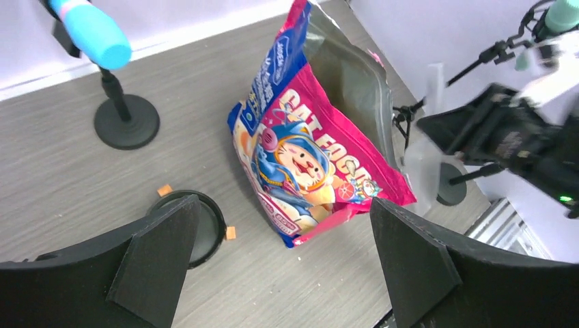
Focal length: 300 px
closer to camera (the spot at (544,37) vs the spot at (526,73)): the spot at (544,37)
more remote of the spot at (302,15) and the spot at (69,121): the spot at (69,121)
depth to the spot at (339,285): 580 mm
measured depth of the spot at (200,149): 582 mm
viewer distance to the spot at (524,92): 324 mm
